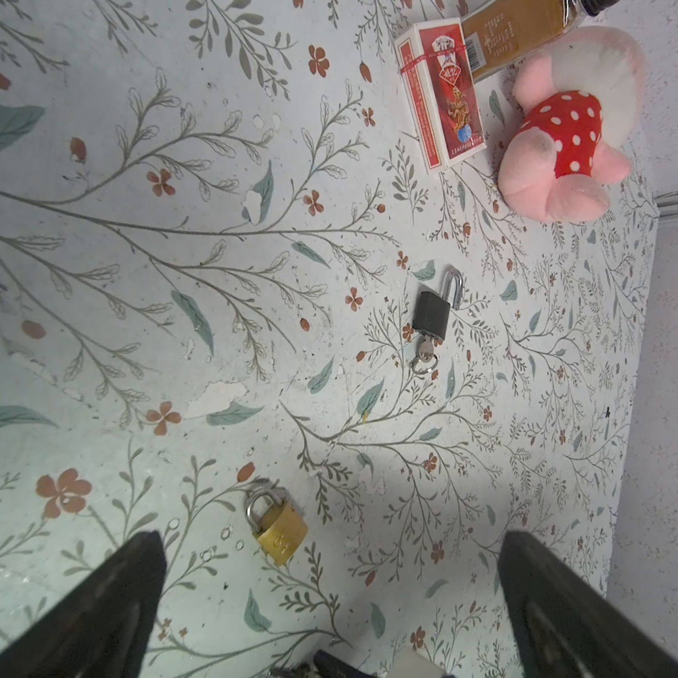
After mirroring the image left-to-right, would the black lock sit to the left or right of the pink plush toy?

Right

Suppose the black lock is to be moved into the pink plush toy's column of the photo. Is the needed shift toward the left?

No

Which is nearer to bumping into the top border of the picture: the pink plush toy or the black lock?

The pink plush toy

